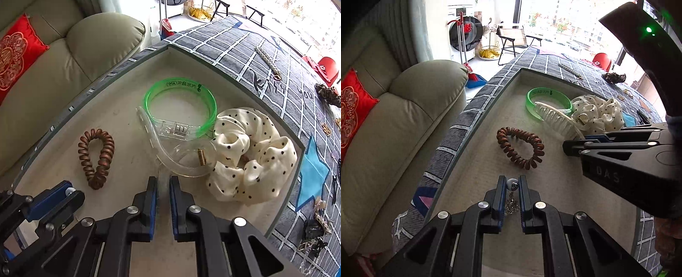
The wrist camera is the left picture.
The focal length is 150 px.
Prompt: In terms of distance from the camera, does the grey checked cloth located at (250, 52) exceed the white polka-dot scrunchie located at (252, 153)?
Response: Yes.

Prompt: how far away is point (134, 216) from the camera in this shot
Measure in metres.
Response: 0.071 m.

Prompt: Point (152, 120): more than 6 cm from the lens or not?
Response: Yes.

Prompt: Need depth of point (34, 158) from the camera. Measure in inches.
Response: 4.1 in.

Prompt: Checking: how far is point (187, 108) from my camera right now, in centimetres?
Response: 15.8 cm.

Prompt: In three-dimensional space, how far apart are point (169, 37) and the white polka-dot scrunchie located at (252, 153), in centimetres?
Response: 24.2 cm.

